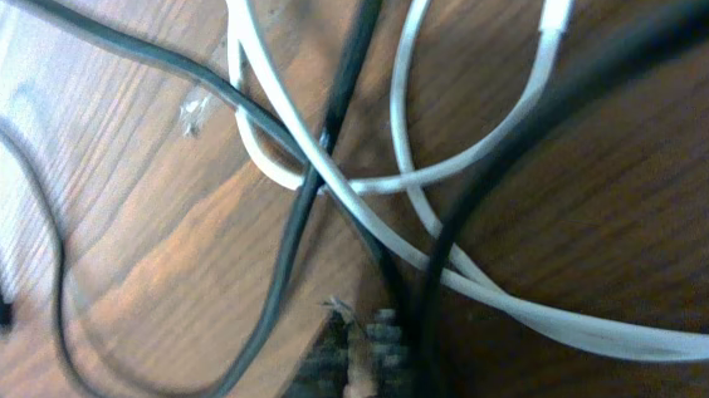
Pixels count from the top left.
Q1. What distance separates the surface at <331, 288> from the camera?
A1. 0.104 m

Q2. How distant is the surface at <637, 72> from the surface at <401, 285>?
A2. 0.060 m

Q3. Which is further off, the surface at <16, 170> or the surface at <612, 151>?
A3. the surface at <16, 170>

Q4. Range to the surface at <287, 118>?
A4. 0.093 m

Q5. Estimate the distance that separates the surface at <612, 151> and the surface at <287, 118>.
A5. 0.065 m

